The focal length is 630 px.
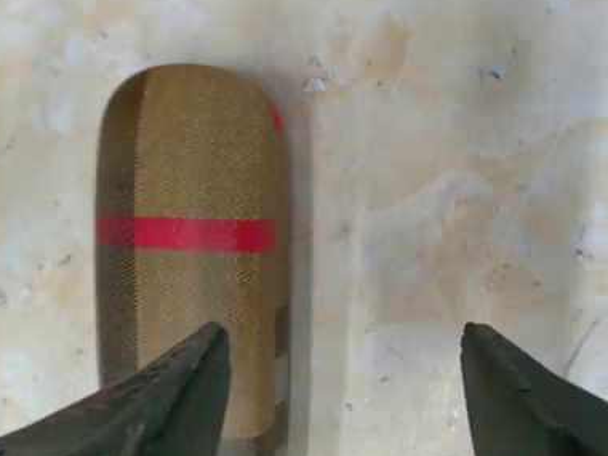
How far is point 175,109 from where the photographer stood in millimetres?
194

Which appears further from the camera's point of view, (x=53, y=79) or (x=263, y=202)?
(x=53, y=79)

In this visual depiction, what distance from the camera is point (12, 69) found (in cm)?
26.6

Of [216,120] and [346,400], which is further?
[346,400]

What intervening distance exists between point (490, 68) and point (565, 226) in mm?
53

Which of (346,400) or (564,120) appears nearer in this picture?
(564,120)

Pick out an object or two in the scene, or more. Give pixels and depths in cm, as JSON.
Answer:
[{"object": "case", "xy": [188, 245], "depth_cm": 19.3}]

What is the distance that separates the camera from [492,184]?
18.9cm

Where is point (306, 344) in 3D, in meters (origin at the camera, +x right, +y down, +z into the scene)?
(0.001, 0.041, 0.220)

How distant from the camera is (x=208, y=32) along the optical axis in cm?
22.7

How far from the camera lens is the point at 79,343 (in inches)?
10.37

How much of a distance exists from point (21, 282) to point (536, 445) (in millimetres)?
242

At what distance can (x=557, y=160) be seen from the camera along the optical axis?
18.0 centimetres

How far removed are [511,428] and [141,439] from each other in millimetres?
57

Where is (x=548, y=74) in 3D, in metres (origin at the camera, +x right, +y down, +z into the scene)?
(0.072, -0.045, 0.180)

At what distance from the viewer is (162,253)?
0.194 meters

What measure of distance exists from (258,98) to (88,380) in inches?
5.60

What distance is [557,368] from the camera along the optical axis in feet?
0.605
